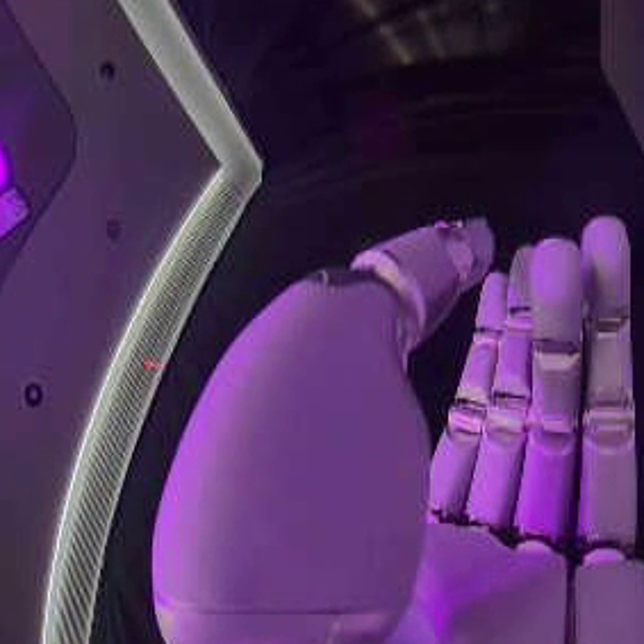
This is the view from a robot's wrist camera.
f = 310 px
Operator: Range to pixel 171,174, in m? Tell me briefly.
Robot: 1.54m.
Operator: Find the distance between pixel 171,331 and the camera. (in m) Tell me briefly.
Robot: 1.49m or so.
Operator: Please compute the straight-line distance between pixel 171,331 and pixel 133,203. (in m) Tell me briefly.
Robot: 0.56m or so.
